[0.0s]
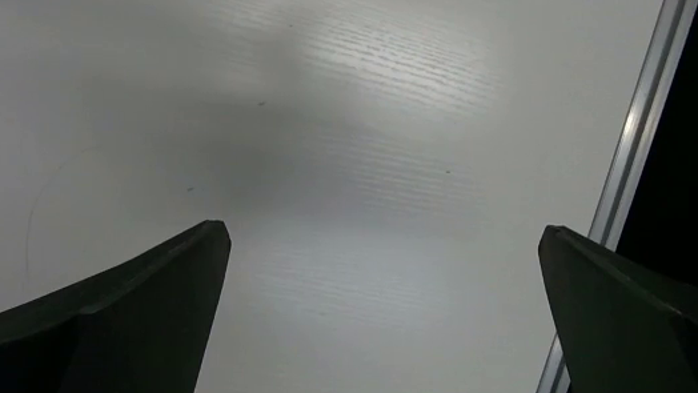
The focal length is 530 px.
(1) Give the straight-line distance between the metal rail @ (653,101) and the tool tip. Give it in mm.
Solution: 287
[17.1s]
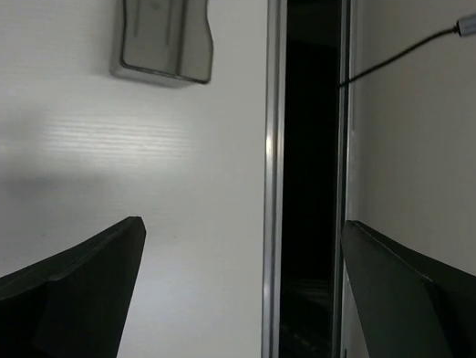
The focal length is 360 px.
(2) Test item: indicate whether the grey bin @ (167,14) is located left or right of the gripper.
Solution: left
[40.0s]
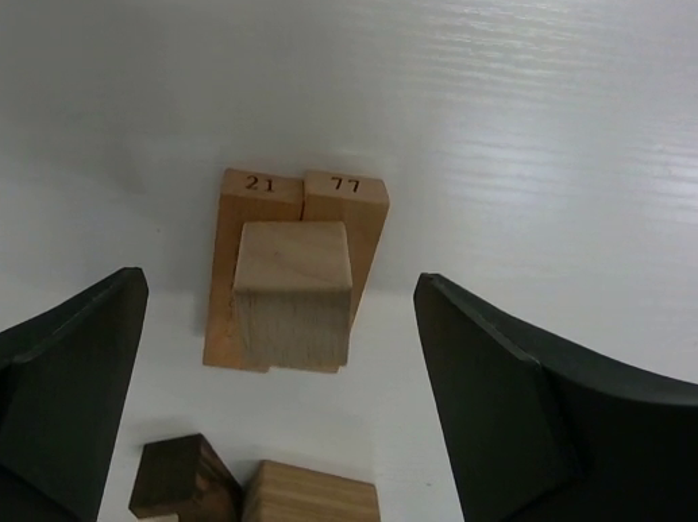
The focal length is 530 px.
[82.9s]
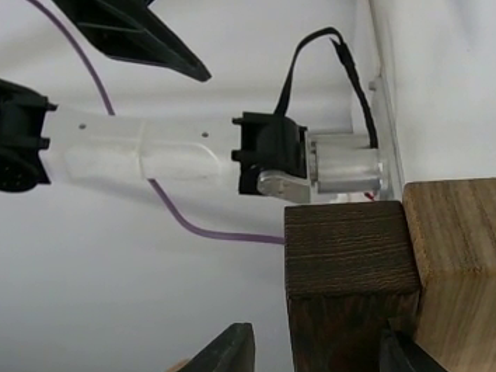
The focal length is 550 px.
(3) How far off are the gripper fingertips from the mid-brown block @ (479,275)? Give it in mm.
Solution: 52
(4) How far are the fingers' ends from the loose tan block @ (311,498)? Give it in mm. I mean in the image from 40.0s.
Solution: 142
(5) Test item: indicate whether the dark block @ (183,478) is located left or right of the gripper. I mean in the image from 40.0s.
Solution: left
